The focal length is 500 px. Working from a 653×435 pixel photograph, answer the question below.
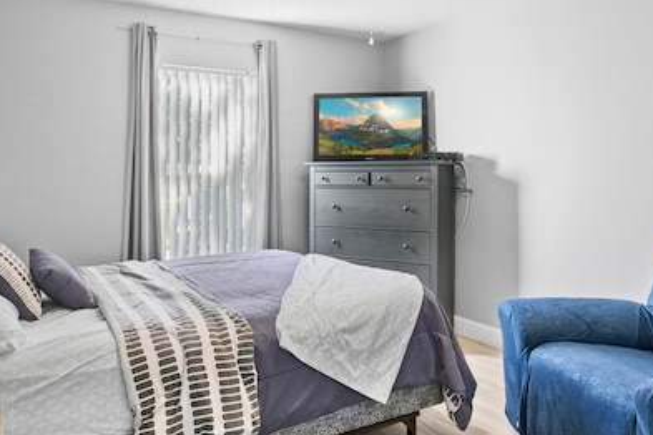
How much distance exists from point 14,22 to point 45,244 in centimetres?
157

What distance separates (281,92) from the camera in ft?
14.6

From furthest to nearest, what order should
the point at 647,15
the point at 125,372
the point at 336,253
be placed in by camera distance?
the point at 336,253 > the point at 647,15 > the point at 125,372

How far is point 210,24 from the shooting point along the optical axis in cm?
403

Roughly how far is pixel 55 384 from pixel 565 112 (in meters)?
3.29

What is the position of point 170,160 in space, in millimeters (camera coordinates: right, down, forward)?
(-1261, -466, 3981)

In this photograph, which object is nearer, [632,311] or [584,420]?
[584,420]

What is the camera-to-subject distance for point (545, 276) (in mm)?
3599

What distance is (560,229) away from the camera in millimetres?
3482

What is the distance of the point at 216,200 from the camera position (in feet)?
13.7

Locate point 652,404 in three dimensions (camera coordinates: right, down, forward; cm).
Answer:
(101, 57, 166)

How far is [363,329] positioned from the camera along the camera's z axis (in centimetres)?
228

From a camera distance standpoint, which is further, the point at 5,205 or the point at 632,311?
the point at 5,205

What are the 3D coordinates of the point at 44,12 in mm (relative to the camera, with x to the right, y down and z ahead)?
(-2008, -1458, 3399)

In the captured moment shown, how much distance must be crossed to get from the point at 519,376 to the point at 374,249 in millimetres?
1806

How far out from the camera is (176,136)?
13.1ft

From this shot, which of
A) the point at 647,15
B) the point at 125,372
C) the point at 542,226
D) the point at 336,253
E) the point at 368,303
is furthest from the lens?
the point at 336,253

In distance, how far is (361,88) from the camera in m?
4.91

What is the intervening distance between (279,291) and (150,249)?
5.59 ft

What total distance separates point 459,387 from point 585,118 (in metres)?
1.97

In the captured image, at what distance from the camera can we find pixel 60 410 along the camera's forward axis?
66.8 inches

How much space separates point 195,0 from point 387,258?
2.46 meters

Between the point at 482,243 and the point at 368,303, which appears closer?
the point at 368,303
